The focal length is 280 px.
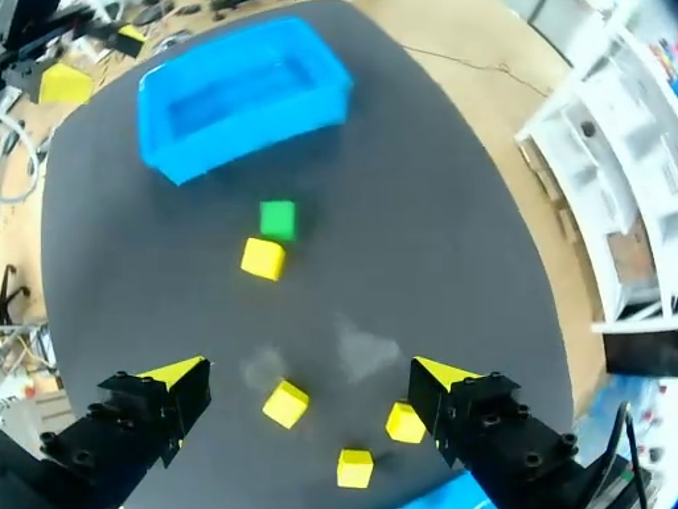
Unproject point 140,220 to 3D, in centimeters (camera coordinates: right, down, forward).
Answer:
(-23.8, -4.4, 27.6)

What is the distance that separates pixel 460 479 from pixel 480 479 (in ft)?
0.94

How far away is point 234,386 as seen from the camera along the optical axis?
243 mm

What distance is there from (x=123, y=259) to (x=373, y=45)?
0.47 meters

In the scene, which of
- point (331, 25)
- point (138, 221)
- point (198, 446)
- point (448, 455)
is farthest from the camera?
point (331, 25)

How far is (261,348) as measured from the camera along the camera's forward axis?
252 millimetres

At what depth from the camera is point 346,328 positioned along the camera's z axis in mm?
259

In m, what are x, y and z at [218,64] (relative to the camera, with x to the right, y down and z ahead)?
(-0.159, -0.266, 0.293)

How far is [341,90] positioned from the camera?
249mm

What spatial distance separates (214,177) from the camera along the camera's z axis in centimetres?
28.8

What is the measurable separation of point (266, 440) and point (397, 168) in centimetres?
32.2

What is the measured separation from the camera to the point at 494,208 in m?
0.29

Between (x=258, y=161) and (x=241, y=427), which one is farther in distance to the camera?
(x=258, y=161)

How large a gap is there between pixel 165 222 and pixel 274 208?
5.49 inches

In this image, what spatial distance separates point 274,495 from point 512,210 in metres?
0.43

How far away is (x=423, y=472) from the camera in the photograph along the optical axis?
0.23 metres

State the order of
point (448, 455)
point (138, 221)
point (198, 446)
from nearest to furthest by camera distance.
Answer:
1. point (448, 455)
2. point (198, 446)
3. point (138, 221)

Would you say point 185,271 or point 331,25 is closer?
point 185,271

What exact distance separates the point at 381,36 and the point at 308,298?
42.3 cm

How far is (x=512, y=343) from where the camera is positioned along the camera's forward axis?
0.26m

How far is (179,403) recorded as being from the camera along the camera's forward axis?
6.7cm

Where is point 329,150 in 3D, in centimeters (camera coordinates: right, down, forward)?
(-0.9, -11.7, 29.8)

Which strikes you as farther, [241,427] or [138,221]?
[138,221]
